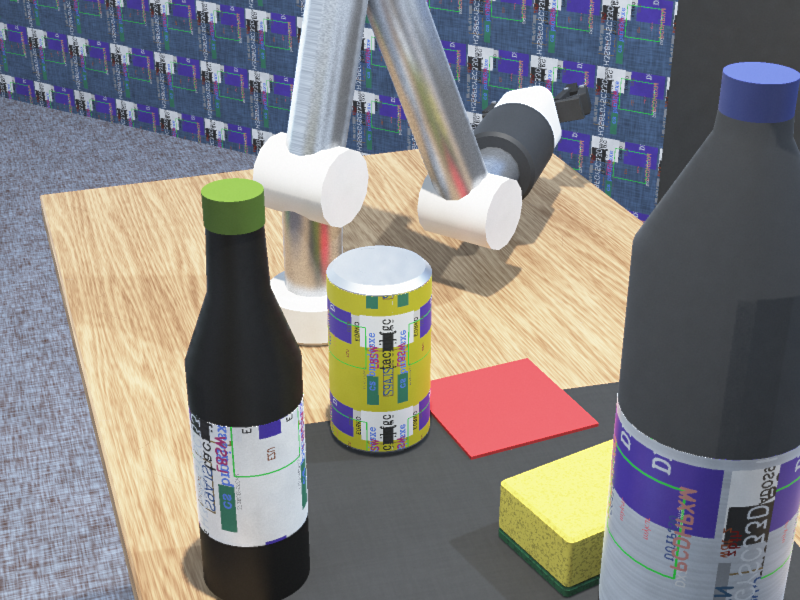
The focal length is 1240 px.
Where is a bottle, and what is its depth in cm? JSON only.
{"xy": [713, 365], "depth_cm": 50.9}
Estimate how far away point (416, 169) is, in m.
1.258
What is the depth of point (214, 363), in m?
0.611
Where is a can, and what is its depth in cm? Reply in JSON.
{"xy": [379, 348], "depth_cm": 76.2}
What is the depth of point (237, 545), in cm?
65.6
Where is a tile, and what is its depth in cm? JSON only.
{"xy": [504, 408], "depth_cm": 84.7}
